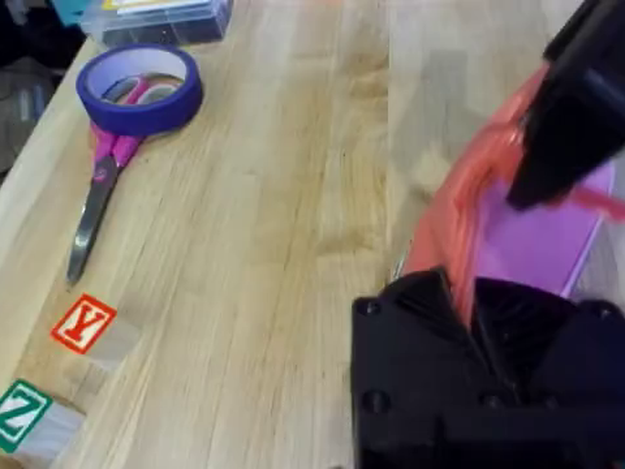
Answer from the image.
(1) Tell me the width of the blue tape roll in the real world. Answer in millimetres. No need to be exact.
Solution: Roughly 92 millimetres
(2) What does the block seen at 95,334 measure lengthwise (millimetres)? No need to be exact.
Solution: Roughly 41 millimetres
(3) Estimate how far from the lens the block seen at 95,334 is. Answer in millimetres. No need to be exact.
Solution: Roughly 268 millimetres
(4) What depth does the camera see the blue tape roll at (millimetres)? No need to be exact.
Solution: Roughly 421 millimetres
